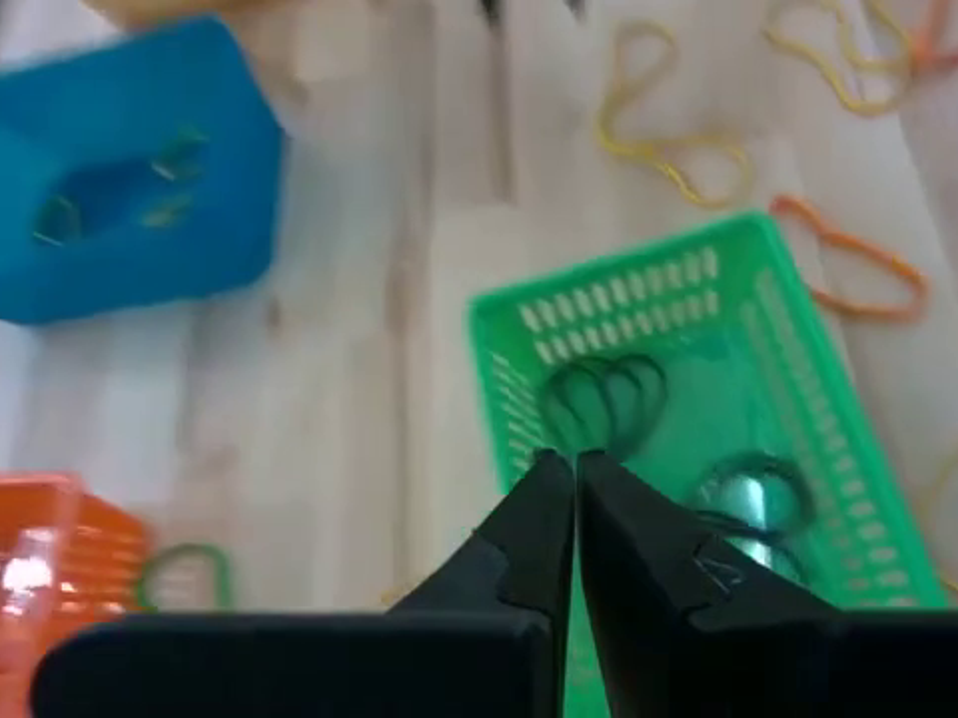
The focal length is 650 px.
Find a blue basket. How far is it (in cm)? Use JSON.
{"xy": [76, 202], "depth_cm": 38.6}
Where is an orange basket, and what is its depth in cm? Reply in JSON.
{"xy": [4, 551], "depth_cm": 30.8}
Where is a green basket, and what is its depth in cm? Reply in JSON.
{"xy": [697, 302], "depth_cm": 25.2}
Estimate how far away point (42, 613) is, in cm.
23.2
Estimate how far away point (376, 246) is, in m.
0.327
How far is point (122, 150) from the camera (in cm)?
38.6
